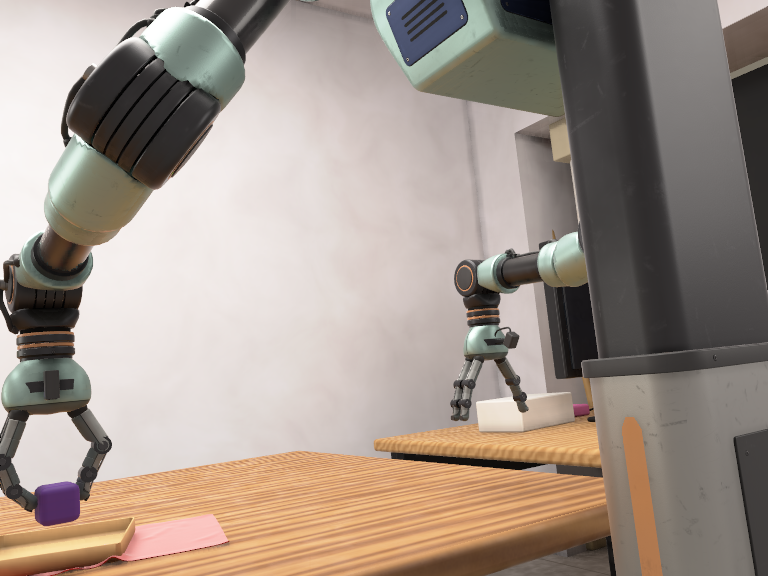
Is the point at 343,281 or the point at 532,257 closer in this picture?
the point at 532,257

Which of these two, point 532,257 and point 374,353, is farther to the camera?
point 374,353

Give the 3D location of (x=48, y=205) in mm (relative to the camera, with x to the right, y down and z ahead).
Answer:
(-305, -75, 611)

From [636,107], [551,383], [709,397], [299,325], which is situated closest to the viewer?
[709,397]

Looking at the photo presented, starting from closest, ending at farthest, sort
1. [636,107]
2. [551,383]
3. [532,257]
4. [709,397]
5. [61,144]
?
[709,397]
[636,107]
[532,257]
[61,144]
[551,383]

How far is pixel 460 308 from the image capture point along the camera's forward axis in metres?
3.68

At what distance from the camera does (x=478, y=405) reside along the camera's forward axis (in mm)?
2636

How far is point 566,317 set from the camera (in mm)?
2494

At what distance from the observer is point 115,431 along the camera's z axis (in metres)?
2.63

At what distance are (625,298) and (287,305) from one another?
2626mm

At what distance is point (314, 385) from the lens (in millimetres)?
3129

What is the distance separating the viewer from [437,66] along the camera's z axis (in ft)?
2.43

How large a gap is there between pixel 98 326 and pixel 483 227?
83.62 inches

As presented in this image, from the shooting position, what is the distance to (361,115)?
3.53 m

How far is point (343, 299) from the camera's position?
3288mm

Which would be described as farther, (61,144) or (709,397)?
(61,144)

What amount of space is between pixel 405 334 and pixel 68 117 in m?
2.97

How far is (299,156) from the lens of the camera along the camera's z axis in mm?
3284

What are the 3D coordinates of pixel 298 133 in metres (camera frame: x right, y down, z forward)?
(-0.419, -0.758, 3.302)

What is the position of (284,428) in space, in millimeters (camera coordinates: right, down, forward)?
(-446, 629, 3015)

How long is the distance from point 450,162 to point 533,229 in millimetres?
622

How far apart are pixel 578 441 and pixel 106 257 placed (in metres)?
1.93

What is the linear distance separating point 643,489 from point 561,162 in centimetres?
345.5
